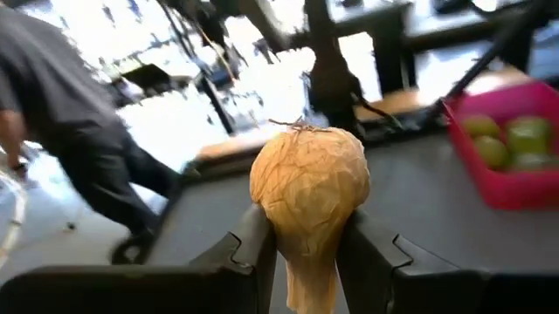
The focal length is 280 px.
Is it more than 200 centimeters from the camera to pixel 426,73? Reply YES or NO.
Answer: NO.
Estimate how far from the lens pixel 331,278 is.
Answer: 3.7 inches.
